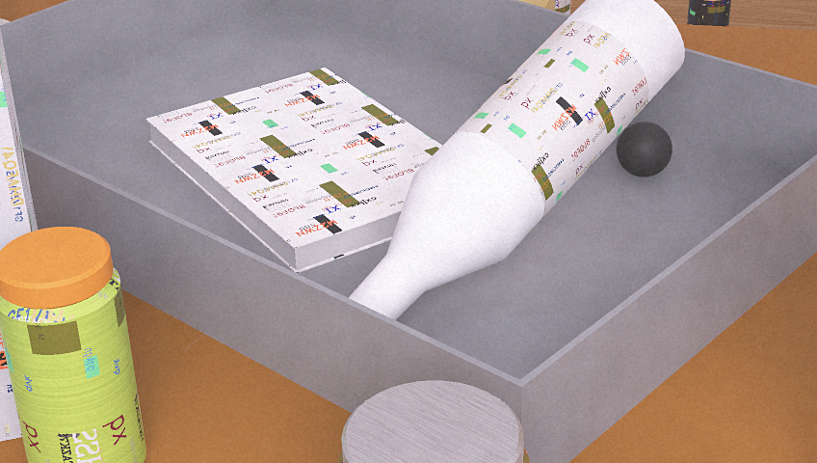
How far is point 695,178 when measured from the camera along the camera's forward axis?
103.4cm

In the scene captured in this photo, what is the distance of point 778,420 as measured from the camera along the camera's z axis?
80.1 cm

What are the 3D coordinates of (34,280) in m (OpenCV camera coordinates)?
(-0.180, 0.023, 0.694)

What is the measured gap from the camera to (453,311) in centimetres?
89.8

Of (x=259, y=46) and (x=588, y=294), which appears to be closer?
(x=588, y=294)

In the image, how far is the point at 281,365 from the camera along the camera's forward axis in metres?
0.846

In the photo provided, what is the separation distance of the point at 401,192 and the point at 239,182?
11.5 centimetres

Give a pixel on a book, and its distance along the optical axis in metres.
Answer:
[300,163], 1.029 metres

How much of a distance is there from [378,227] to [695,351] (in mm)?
232

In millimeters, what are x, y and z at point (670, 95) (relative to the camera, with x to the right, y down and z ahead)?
(195, -101, 1077)

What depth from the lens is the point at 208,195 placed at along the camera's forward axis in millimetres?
1033

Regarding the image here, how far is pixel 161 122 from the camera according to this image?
109.2cm

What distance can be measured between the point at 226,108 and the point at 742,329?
44.1 cm

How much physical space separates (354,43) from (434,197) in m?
0.431

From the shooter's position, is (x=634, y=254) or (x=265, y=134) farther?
(x=265, y=134)

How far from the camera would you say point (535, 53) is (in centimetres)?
92.1

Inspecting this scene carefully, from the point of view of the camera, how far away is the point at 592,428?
30.88 inches

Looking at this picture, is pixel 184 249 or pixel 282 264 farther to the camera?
pixel 282 264

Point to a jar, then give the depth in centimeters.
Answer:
[69, 349], 70.8 centimeters
